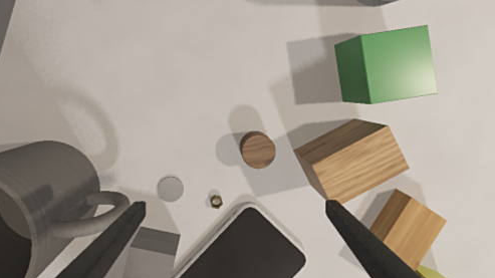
- How should the TCP move, along its own three axes, to reach the cube located at [386, 66]? Reply in plain English.
- Should be 10.6 centimeters to the right, 7.0 centimeters up and 7.9 centimeters forward.
- fingertips to the cylinder, full move in tool frame pls
Reply in plain English.
- To get to the cylinder: 1.8 centimeters to the right, 0.6 centimeters up and 10.0 centimeters forward.
- Report the horizontal and vertical correction that brings the gripper in line with the cube located at [150, 264]. Answer in a sentence.
- Translate 6.2 centimeters to the left and 7.5 centimeters down.
- Would the nut located at [216, 206] remain out ahead of the end effector after it moves 30 centimeters forward? Answer yes or no.
- No
- Side of the block located at [351, 160] with respect to the end effector: left or right? Tell me briefly.
- right
